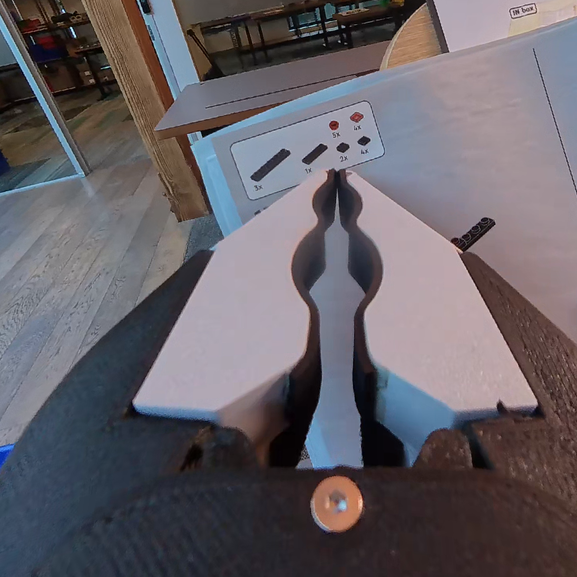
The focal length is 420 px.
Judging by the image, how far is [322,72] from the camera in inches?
61.22

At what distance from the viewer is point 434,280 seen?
0.09 metres

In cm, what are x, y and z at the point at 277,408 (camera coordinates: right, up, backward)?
(-0.1, -1.9, -7.5)

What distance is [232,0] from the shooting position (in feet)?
9.48

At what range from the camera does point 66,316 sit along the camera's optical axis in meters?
2.00

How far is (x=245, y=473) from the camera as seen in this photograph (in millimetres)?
60

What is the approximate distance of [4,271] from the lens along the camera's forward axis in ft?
8.29

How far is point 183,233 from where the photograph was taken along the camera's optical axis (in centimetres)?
236.3

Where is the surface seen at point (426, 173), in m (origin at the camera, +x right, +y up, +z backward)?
(0.054, 0.045, -0.155)

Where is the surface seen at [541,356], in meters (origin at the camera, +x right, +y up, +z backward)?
(0.044, -0.011, -0.071)

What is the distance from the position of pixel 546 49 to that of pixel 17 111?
627.3 cm

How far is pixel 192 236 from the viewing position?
230.4 cm

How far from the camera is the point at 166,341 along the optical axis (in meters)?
0.08
